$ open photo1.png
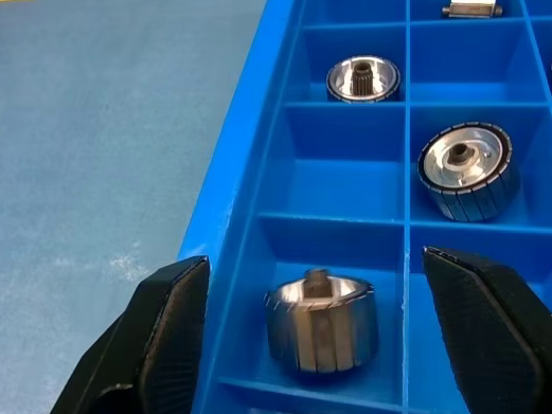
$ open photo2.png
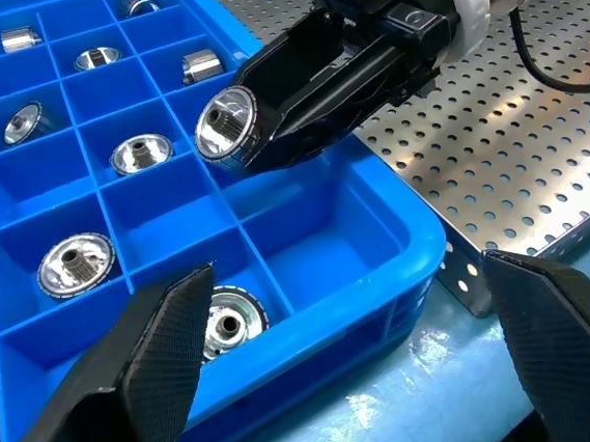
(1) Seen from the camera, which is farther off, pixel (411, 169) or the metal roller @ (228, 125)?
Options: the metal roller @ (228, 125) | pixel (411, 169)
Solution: pixel (411, 169)
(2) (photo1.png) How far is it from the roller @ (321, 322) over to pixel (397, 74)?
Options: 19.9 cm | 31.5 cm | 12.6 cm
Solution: 12.6 cm
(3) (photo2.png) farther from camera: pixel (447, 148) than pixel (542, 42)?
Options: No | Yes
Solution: No
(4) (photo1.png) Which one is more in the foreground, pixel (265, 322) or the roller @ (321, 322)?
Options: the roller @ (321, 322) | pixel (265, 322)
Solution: the roller @ (321, 322)
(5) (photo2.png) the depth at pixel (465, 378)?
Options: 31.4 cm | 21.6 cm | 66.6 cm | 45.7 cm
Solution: 21.6 cm
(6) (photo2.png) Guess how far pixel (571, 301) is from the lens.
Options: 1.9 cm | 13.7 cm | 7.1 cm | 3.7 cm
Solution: 7.1 cm
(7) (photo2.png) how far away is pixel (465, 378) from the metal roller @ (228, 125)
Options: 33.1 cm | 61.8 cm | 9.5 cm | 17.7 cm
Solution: 17.7 cm
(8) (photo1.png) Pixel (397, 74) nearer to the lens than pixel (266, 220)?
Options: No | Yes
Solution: No
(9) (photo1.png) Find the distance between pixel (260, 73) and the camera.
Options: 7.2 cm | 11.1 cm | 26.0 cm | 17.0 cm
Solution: 17.0 cm
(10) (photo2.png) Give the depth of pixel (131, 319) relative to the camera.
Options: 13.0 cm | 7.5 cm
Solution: 7.5 cm
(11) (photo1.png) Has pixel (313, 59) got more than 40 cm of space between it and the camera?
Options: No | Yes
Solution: No
